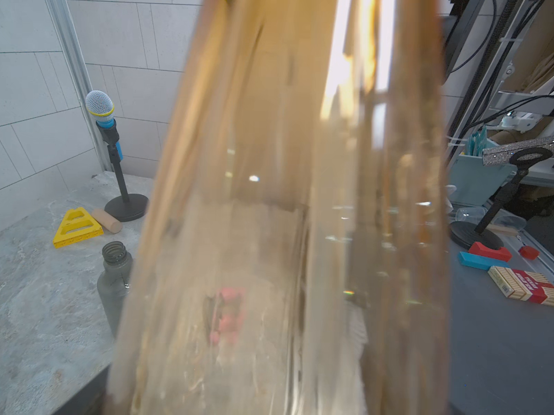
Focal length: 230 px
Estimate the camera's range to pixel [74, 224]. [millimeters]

513 mm.

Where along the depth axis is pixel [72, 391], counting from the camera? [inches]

10.7 in.

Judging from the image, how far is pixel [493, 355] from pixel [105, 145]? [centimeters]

107.2 cm.

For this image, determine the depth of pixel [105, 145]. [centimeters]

73.9 cm.

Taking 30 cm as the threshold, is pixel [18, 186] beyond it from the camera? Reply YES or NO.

YES.

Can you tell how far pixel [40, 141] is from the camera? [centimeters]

57.0 cm.

